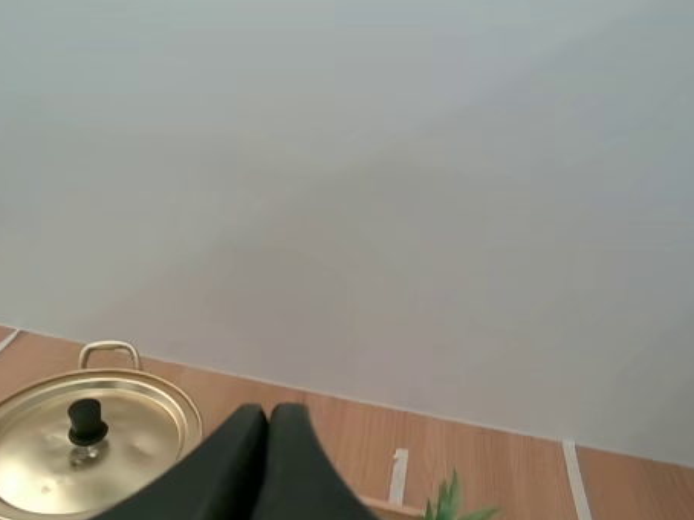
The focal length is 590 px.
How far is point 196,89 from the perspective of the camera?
516mm

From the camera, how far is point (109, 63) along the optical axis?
1.705ft

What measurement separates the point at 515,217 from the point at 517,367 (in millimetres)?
155

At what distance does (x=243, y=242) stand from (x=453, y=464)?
0.290 metres

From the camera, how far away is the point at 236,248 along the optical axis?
1.895 ft

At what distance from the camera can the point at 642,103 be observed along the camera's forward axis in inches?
17.98

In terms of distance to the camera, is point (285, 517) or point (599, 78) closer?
point (285, 517)

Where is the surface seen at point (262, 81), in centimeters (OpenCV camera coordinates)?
(-7.2, -15.1, 50.3)

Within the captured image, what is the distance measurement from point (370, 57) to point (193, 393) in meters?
0.374

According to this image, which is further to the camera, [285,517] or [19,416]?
[19,416]

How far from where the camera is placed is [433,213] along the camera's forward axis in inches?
20.67

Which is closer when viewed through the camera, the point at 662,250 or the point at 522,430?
the point at 662,250

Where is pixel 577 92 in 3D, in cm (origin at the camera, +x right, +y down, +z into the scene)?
(17.9, -13.0, 46.2)

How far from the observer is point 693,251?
49.7cm

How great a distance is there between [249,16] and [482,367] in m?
0.384

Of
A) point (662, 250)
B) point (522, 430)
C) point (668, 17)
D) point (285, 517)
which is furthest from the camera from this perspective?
point (522, 430)

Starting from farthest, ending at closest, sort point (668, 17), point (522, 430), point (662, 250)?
point (522, 430), point (662, 250), point (668, 17)

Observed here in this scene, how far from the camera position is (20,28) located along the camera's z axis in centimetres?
52.1

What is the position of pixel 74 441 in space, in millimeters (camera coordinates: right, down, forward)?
(-199, 133, 426)

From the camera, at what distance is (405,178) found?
0.516 metres

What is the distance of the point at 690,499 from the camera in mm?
544

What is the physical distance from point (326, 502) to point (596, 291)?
50.4cm

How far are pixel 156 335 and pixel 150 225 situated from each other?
0.130 metres
